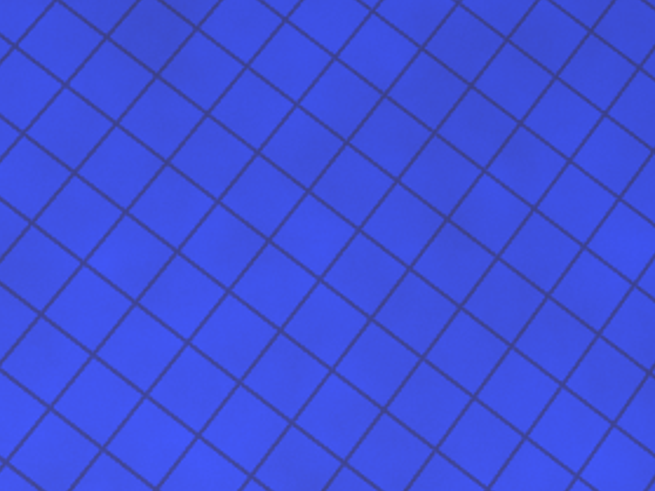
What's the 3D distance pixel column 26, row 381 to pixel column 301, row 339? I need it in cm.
7.9 cm
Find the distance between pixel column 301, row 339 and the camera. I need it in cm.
37.8 cm
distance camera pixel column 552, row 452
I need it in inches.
14.8 in
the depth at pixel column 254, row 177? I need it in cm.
38.6 cm
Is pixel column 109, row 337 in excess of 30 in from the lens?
no
